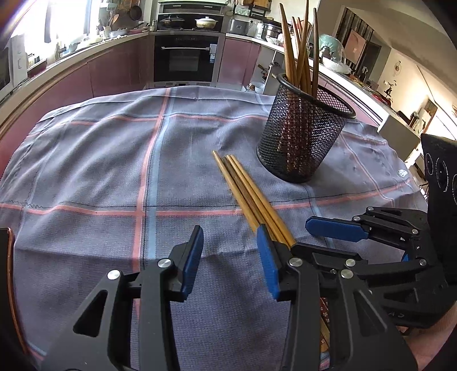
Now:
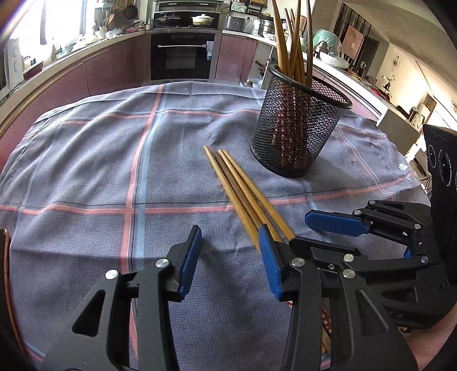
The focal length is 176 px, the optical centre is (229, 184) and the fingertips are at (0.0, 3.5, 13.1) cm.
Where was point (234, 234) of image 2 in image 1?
[242, 236]
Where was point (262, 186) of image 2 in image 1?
[268, 191]
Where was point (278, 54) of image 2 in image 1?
[286, 63]
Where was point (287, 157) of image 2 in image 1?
[292, 164]
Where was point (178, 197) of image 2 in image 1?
[188, 200]
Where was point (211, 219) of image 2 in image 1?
[220, 222]
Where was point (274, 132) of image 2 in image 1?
[280, 139]
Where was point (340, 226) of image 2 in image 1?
[341, 231]
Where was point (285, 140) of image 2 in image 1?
[291, 147]
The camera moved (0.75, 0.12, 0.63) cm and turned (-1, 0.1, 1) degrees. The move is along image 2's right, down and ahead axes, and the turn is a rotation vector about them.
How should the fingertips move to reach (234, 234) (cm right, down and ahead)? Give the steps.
Match in image 1: (242, 236)
Lens distortion: small
Without the rotation = (242, 236) rotated by (1, -0.1, -1) degrees = (243, 232)
Disparity in x = 243 - 234 = 9 px, too small to triangulate
Estimated depth ≈ 13.2 cm
Right of the camera = (x - centre x) × depth / focal length = (234 - 229) × 13.2 / 176 = 0.4 cm
Down from the camera = (y - centre y) × depth / focal length = (234 - 184) × 13.2 / 176 = 3.8 cm
From the fingertips = (right, down, depth) - fingertips = (0.4, 3.8, 13.2) - (0.0, 3.5, 13.1) = (0.4, 0.3, 0.1) cm
Is that point where the fingertips would close? yes
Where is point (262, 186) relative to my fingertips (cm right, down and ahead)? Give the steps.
Match in image 1: (268, 191)
Lens distortion: small
Without the rotation = (268, 191) rotated by (1, -0.1, -1) degrees = (268, 187)
Disparity in x = 268 - 262 = 6 px, too small to triangulate
Estimated depth ≈ 16.7 cm
Right of the camera = (x - centre x) × depth / focal length = (262 - 229) × 16.7 / 176 = 3.1 cm
Down from the camera = (y - centre y) × depth / focal length = (186 - 184) × 16.7 / 176 = 0.2 cm
From the fingertips = (right, down, depth) - fingertips = (3.1, 0.2, 16.7) - (0.0, 3.5, 13.1) = (3.1, -3.3, 3.6) cm
Is that point where the fingertips would close? no
